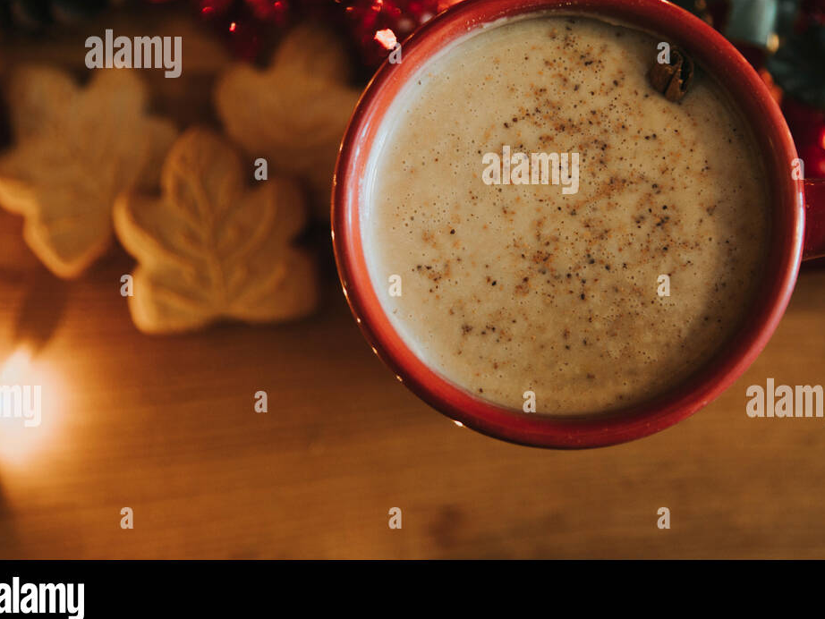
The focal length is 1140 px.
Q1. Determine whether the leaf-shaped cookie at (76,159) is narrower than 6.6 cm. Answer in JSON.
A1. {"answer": true}

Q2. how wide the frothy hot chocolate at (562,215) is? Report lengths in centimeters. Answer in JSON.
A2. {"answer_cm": 8.0}

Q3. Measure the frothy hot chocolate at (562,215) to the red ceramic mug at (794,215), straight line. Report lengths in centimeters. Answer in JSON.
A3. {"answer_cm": 4.5}

